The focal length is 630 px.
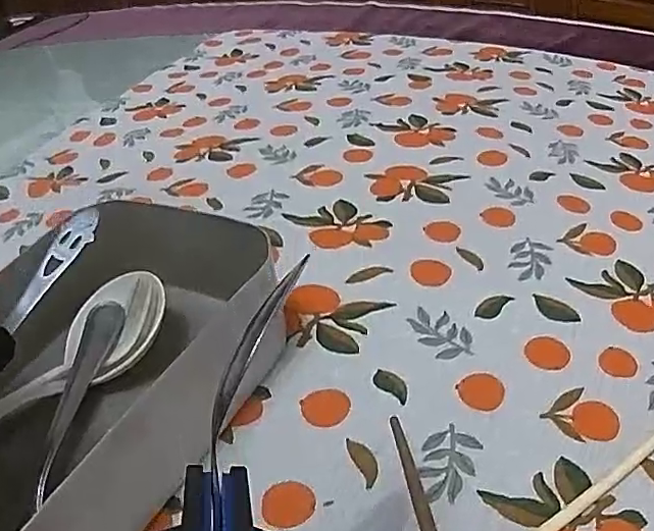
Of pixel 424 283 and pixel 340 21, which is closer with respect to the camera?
pixel 424 283

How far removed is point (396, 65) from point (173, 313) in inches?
15.11

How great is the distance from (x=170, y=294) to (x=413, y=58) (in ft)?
1.30

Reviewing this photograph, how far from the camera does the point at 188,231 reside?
0.30 meters

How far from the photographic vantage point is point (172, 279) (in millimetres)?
321

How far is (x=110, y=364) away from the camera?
0.887ft

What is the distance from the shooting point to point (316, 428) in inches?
9.91

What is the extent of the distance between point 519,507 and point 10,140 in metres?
0.57

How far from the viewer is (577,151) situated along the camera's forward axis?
0.43 meters

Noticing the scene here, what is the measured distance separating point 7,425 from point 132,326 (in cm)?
7.6

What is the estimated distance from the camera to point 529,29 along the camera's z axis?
1031 millimetres

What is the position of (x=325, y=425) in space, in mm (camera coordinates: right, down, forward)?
(0, 65, 252)

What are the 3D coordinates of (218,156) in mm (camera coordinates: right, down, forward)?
(-79, -83, 463)

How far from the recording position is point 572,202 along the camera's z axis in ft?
1.22

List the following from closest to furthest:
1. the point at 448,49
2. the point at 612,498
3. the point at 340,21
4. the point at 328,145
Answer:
the point at 612,498, the point at 328,145, the point at 448,49, the point at 340,21

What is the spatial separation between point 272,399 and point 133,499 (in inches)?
3.19

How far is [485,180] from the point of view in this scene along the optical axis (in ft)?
1.31

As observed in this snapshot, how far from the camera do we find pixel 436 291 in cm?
31.4

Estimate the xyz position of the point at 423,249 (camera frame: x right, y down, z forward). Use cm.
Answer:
(5.4, -0.9, 34.4)

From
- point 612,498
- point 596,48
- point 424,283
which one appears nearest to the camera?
point 612,498

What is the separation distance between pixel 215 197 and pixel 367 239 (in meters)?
0.11

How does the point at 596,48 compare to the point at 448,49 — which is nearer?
the point at 448,49

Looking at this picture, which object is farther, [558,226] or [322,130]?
[322,130]
